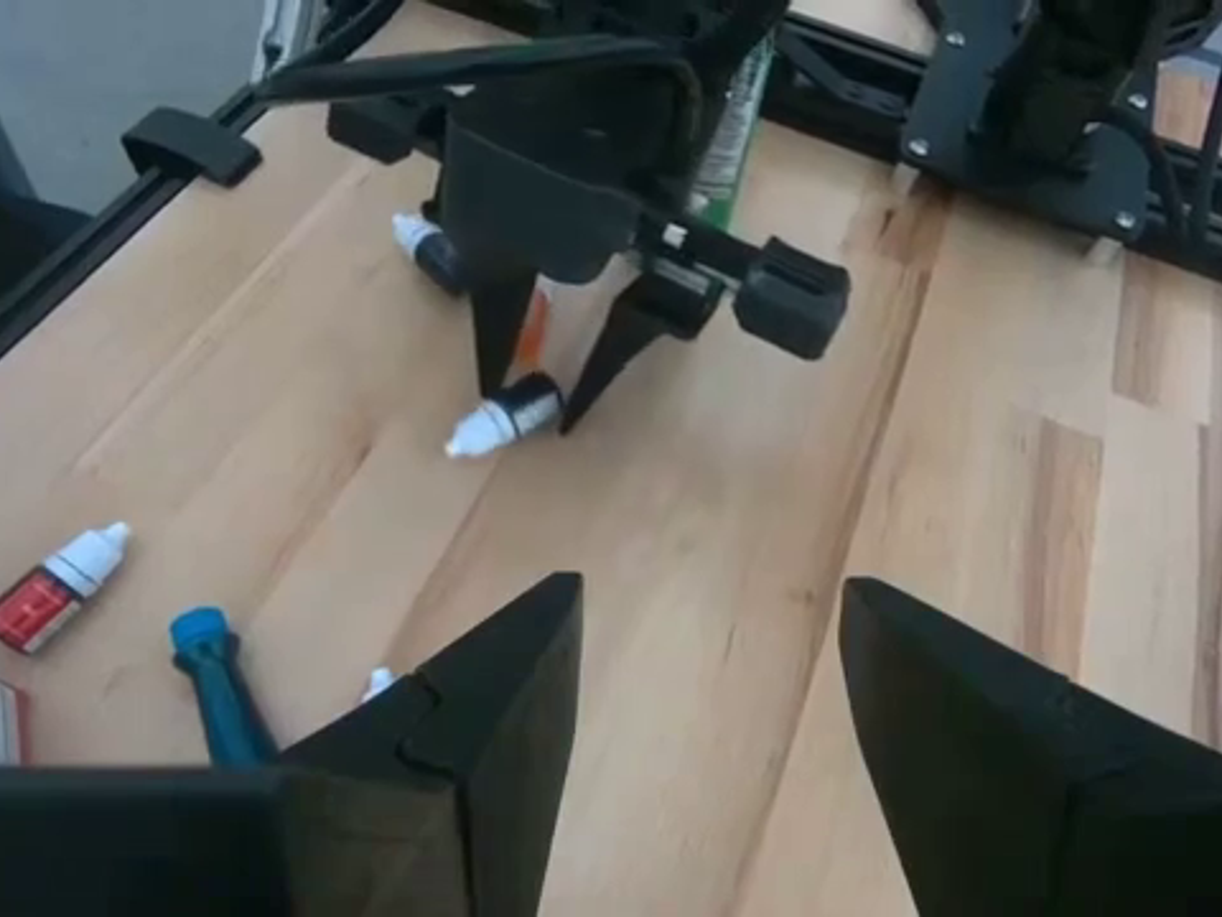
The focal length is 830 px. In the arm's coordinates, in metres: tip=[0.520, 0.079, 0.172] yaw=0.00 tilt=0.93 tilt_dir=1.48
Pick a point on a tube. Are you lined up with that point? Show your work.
Tube: pixel (495, 419)
Where the gripper would land if lowered vertically: (620, 827)
Gap right in the picture ~ -0.052 m
Gap up in the picture ~ 0.142 m
Picture right, in the arm's axes = (cos(yaw), sin(yaw)) = (cos(0.00), sin(0.00)) = (1.000, 0.000)
Picture up, in the arm's axes = (-sin(yaw), cos(yaw)) = (0.000, 1.000)
Move = gap right * picture right + gap up * picture up = -0.052 * (1.000, 0.000) + 0.142 * (0.000, 1.000) = (-0.052, 0.142) m
Target = tip + move = (0.520, 0.079) + (-0.052, 0.142) = (0.468, 0.221) m
Length of the move = sqrt((-0.052)**2 + 0.142**2) = 0.151 m
Lined up (within 0.02 m)? 0.151 >= 0.02, so no
